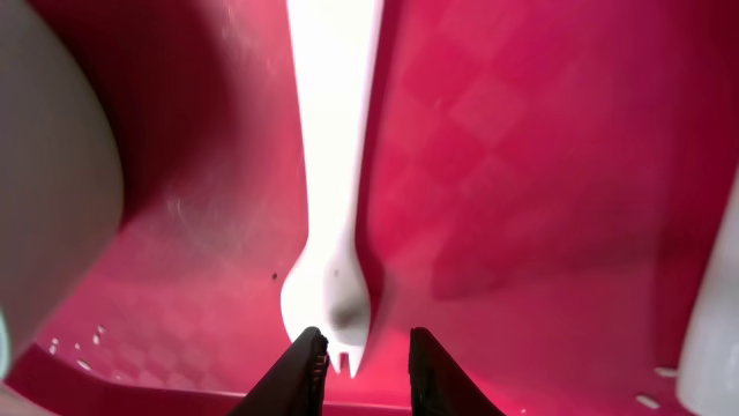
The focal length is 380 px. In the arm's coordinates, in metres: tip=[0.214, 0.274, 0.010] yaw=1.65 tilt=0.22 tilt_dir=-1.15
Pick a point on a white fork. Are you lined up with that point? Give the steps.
White fork: at (329, 277)
Going straight down, the gripper lands at: (379, 295)
Gap right in the picture ≈ -0.015 m
Gap up in the picture ≈ 0.005 m
Picture right, in the arm's axes = (cos(yaw), sin(yaw)) = (cos(1.65), sin(1.65)) = (-0.079, 0.997)
Picture up, in the arm's axes = (-sin(yaw), cos(yaw)) = (-0.997, -0.079)
Move = gap right · picture right + gap up · picture up = -0.015 · (-0.079, 0.997) + 0.005 · (-0.997, -0.079) = (-0.004, -0.015) m
Target = tip + move = (0.214, 0.274) + (-0.004, -0.015) = (0.210, 0.259) m
Length of the move = √((-0.004)² + (-0.015)²) = 0.016 m
Lined up (within 0.02 m)? 0.016 < 0.02, so yes
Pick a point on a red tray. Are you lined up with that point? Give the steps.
Red tray: at (520, 173)
Going straight down, the gripper lands at: (379, 295)
Gap right in the picture ≈ 0.031 m
Gap up in the picture ≈ 0.042 m
Picture right, in the arm's axes = (cos(yaw), sin(yaw)) = (cos(1.65), sin(1.65)) = (-0.079, 0.997)
Picture up, in the arm's axes = (-sin(yaw), cos(yaw)) = (-0.997, -0.079)
Move = gap right · picture right + gap up · picture up = 0.031 · (-0.079, 0.997) + 0.042 · (-0.997, -0.079) = (-0.044, 0.028) m
Target = tip + move = (0.214, 0.274) + (-0.044, 0.028) = (0.170, 0.302) m
Length of the move = √((-0.044)² + 0.028²) = 0.052 m
Lined up (within 0.02 m)? 0.052 ≥ 0.02, so no
